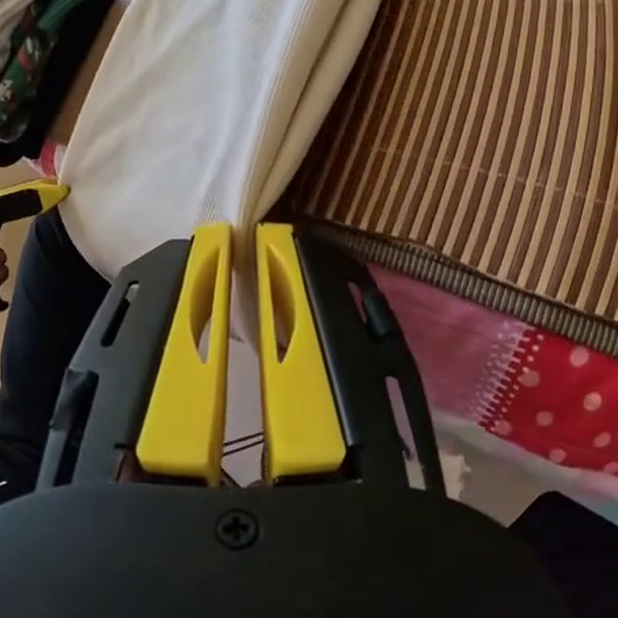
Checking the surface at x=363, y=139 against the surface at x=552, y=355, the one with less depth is the surface at x=552, y=355.
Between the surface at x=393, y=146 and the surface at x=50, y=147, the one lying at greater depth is the surface at x=50, y=147.
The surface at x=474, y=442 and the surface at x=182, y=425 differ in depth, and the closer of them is the surface at x=182, y=425.
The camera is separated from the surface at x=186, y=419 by 68mm.
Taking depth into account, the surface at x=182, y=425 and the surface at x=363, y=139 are 188mm apart.
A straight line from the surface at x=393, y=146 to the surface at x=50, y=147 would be 623mm long.
